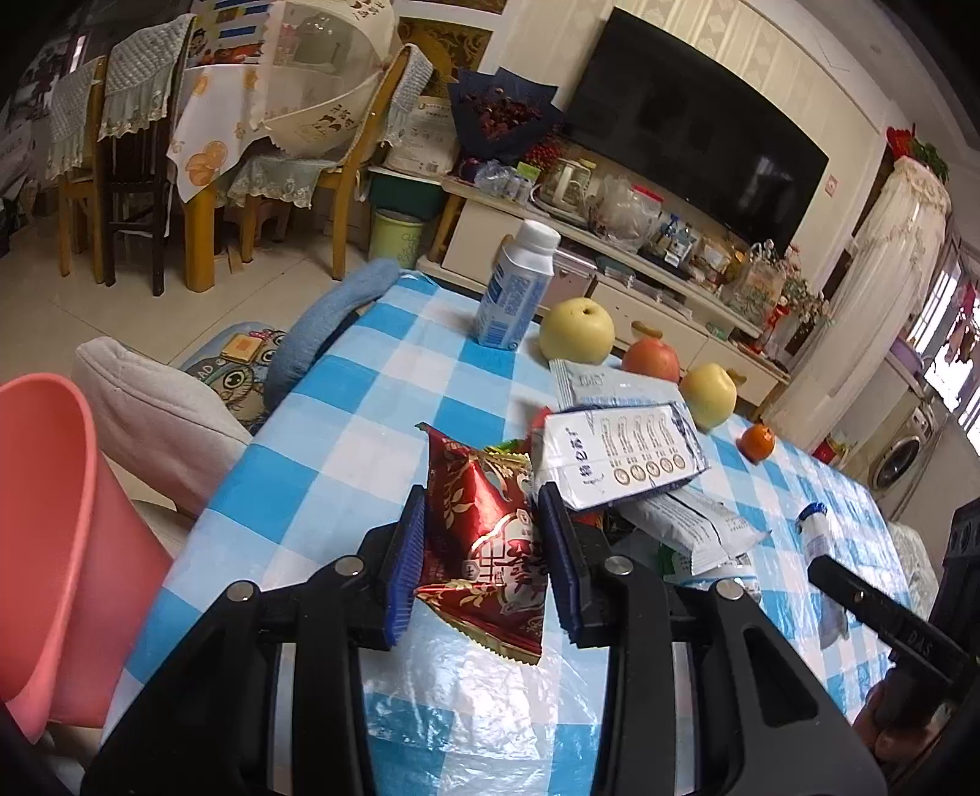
If someone wrongly assumed the red foil snack wrapper seen at 484,576 and the white bottle seen at 525,269 were equally far from the camera, would they overestimate or underestimate how big the red foil snack wrapper seen at 484,576 is compared with the white bottle seen at 525,269? Answer: overestimate
Towing the white bottle seen at 525,269 and the red foil snack wrapper seen at 484,576 away from the lens together, is the red foil snack wrapper seen at 484,576 the trailing one? Answer: yes
